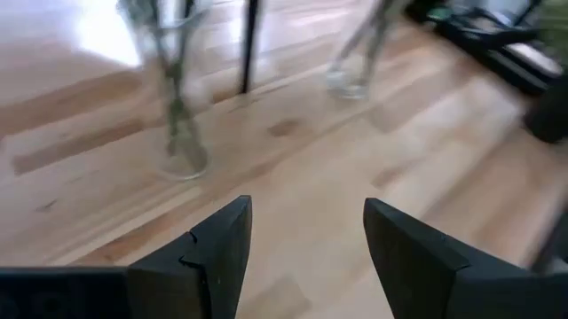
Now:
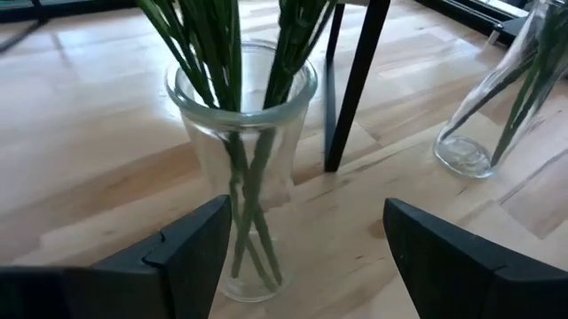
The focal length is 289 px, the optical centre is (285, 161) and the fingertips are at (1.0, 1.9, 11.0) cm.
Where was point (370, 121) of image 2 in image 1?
[276, 58]
